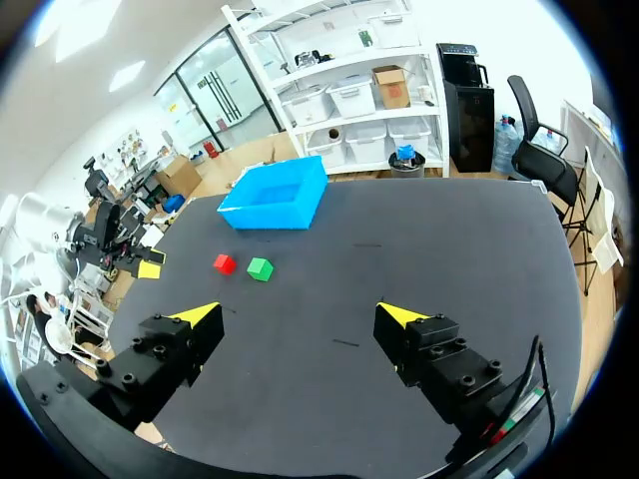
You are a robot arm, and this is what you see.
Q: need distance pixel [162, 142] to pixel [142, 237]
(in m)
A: 2.906 metres.
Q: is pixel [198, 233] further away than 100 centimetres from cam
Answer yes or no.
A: No.
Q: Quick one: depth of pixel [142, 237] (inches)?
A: 89.5 inches.
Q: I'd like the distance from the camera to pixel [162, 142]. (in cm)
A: 378.4 centimetres.
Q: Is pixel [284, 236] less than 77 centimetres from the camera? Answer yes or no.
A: Yes.
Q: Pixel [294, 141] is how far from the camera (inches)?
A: 61.1 inches.
